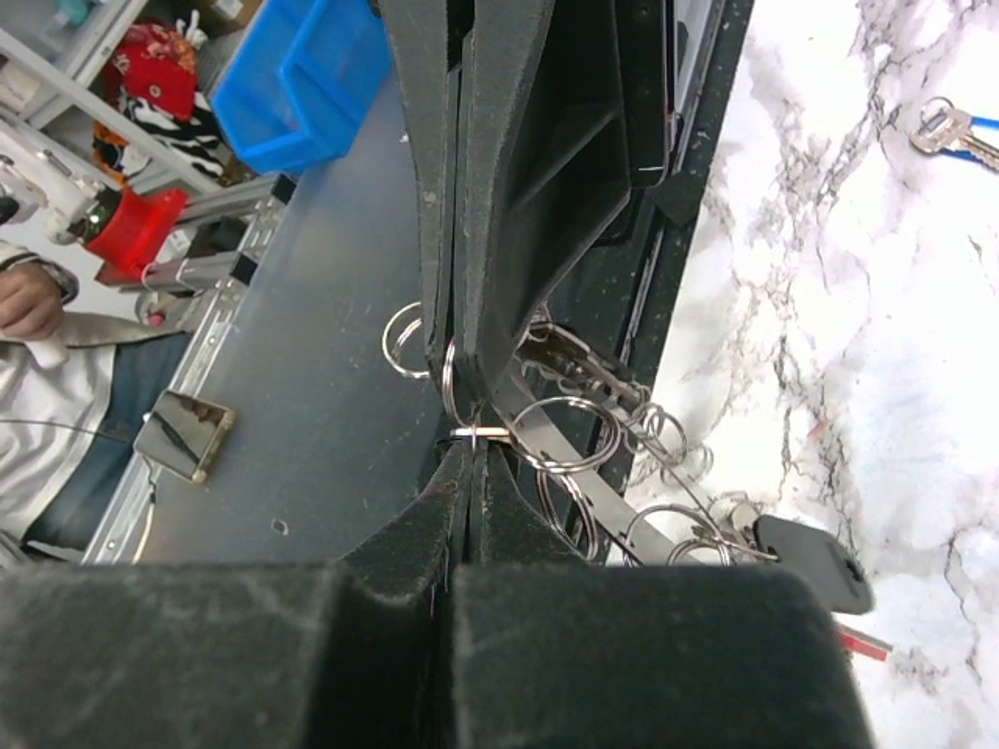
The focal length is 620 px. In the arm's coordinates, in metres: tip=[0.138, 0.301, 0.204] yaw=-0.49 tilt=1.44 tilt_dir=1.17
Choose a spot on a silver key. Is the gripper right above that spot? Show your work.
Silver key: at (945, 128)
Where the gripper would land: (713, 595)
Gap right in the image ≈ 0.164 m
Gap up in the image ≈ 0.213 m
Image right, in the arm's axes = (cos(yaw), sin(yaw)) = (cos(-0.49), sin(-0.49)) = (0.882, -0.471)
Image up, in the arm's axes = (-sin(yaw), cos(yaw)) = (0.471, 0.882)
Move = gap right × image right + gap up × image up = 0.164 × (0.882, -0.471) + 0.213 × (0.471, 0.882) = (0.245, 0.111) m
Goal = tip + move = (0.138, 0.301) + (0.245, 0.111) = (0.383, 0.412) m
Distance to move = √(0.245² + 0.111²) = 0.269 m
Lined up (within 0.02 m)? 0.269 ≥ 0.02, so no
